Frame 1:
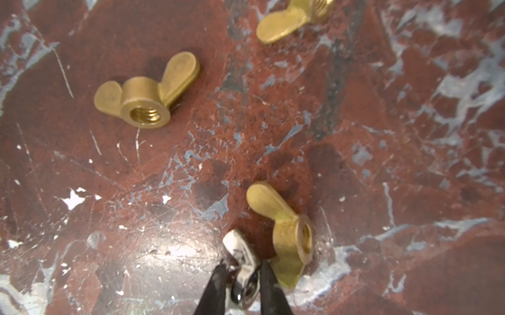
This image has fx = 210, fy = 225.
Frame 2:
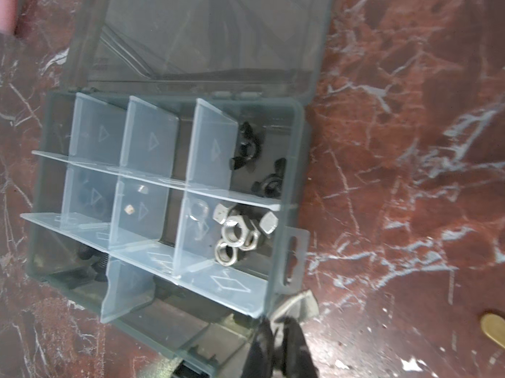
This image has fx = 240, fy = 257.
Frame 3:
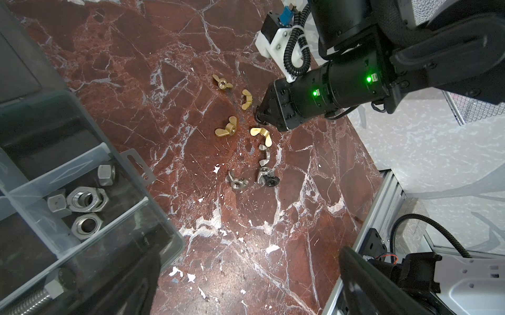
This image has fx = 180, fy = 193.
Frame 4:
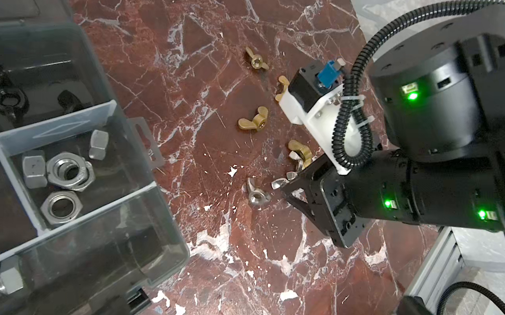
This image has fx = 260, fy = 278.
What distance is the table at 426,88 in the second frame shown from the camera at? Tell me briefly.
Roughly 164 mm from the viewpoint.
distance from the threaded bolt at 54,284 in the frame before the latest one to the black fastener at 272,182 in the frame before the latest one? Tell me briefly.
Roughly 278 mm in a straight line.
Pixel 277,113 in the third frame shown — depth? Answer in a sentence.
The camera is 244 mm from pixel 277,113 in the third frame shown.
